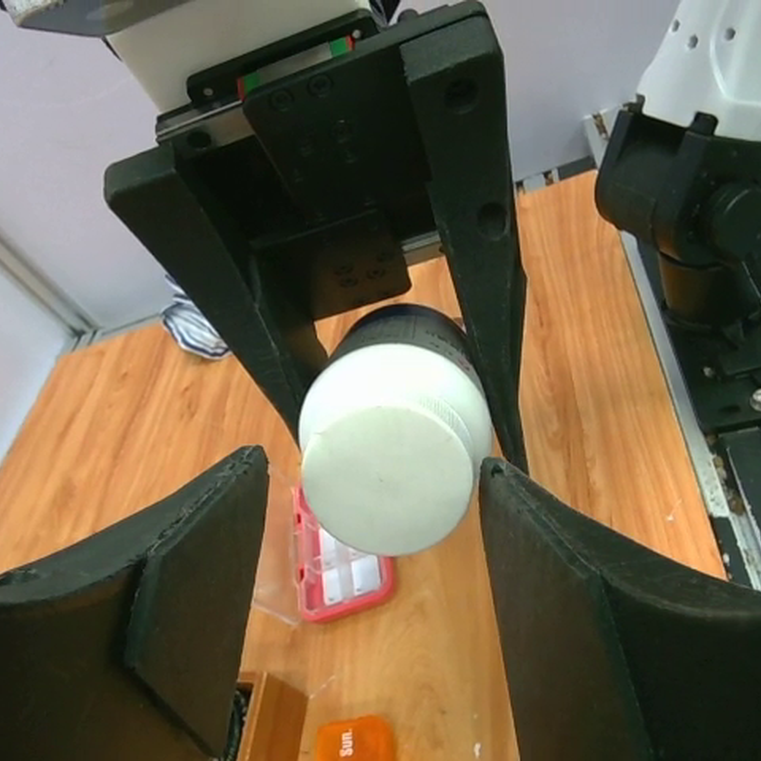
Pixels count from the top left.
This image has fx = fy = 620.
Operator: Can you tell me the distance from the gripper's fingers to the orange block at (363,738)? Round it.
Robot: About 9in
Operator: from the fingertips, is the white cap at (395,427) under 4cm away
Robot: Yes
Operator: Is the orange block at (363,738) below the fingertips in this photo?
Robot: Yes
